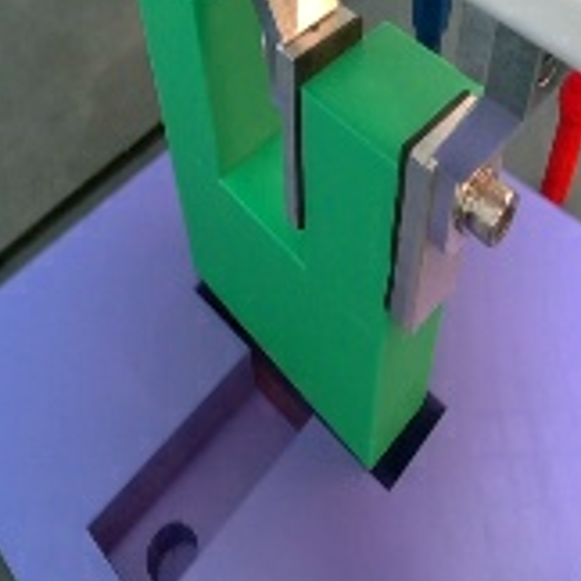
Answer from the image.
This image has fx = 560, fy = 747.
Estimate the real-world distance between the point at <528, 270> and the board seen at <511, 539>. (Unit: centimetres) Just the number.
9.1
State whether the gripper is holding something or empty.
Holding something
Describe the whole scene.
Metal gripper fingers hold a green block with a deep notch in its top, and its lower end is at a dark slot in a bluish-purple board. The board also has a long recessed channel with a round hole in it. A silver bolt head is visible on the right finger, with bits of red and blue in the background.
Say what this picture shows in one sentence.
A close-up of a metal gripper holding a notched green block at a slot in a bluish-purple board.
